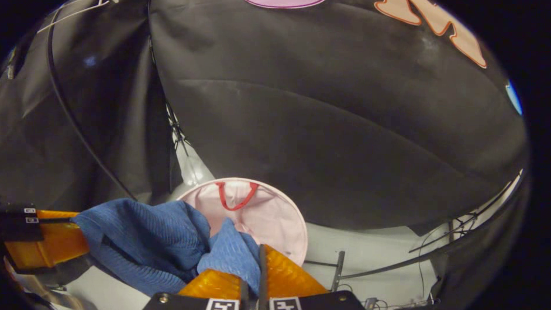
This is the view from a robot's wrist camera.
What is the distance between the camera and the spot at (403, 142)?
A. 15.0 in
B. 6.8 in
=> A.
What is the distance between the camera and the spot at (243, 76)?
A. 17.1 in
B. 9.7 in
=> A.
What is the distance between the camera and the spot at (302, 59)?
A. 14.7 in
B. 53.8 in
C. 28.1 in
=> A.
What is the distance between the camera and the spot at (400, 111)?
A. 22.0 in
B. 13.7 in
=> B.
